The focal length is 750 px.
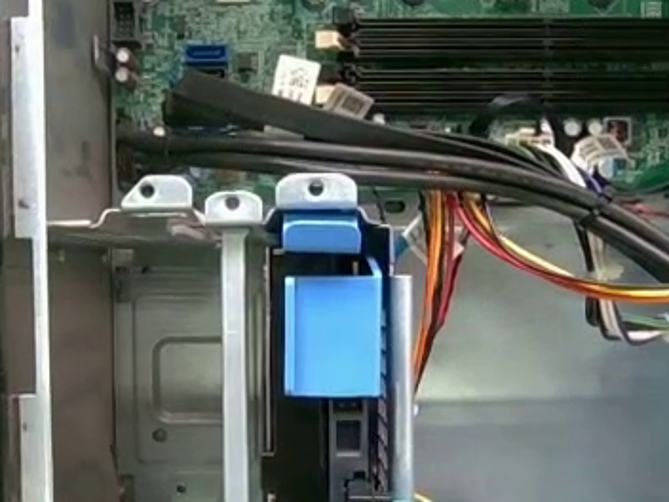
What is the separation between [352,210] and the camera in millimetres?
165

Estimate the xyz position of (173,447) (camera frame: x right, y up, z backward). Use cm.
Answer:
(-6.8, -8.4, -31.1)

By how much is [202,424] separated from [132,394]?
32 mm

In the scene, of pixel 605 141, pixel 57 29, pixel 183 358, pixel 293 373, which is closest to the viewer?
pixel 293 373

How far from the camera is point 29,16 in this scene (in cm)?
15.1

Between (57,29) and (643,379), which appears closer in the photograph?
(57,29)

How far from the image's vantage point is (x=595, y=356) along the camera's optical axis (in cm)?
32.6

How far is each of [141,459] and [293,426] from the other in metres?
0.169

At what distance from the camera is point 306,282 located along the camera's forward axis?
0.163 m

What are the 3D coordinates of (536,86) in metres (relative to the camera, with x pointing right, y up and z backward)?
(0.079, 0.064, -0.303)

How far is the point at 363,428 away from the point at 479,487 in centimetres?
17.4

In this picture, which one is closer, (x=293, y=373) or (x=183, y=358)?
(x=293, y=373)

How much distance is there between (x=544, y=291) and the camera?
1.070 ft

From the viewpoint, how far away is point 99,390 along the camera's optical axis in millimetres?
283

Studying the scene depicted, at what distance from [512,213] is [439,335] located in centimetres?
5.9

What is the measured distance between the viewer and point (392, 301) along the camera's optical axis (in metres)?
0.170

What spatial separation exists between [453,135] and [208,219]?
0.365 feet

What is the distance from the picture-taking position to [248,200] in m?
0.162

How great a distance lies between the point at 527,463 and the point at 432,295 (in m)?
0.118

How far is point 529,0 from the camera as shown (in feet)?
1.020

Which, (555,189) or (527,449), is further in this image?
(527,449)

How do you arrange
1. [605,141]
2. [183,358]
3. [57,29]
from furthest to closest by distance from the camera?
[183,358] > [605,141] > [57,29]

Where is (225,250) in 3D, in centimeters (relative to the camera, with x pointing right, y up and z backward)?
(-2.4, 0.0, -16.6)
